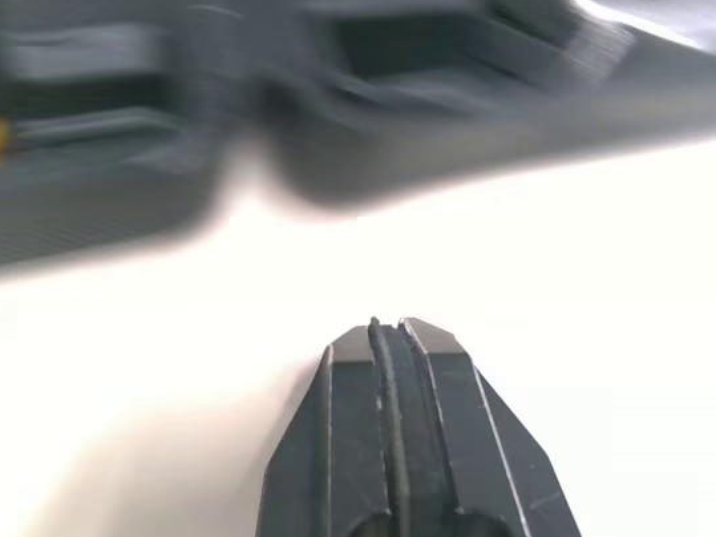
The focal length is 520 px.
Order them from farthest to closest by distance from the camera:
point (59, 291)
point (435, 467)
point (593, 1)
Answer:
point (593, 1) > point (59, 291) > point (435, 467)

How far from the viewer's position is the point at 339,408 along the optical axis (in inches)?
2.55

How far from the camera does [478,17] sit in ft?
0.383

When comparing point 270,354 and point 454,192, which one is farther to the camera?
point 454,192

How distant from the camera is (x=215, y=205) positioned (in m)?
0.103

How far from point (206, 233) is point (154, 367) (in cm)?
2.8

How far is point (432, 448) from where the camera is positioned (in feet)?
0.202

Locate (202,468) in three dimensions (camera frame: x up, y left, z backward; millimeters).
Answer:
(-31, 24, -81)

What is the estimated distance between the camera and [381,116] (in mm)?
90

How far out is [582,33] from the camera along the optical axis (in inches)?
4.52

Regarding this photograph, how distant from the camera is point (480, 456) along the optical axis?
60 mm

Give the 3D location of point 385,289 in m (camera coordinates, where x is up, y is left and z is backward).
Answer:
(-0.004, -0.005, -0.101)

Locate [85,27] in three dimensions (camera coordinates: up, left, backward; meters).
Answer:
(0.046, 0.052, -0.100)

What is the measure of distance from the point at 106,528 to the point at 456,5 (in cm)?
11.9

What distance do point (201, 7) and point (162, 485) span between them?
8.5cm

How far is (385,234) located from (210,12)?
53 mm

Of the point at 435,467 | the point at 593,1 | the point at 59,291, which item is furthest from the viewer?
the point at 593,1

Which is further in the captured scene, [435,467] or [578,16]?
[578,16]

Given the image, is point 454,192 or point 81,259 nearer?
point 81,259

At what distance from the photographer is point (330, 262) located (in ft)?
0.335

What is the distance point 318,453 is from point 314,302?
3.9 cm

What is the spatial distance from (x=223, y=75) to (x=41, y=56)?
3.6 cm

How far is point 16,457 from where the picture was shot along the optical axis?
7.8 centimetres
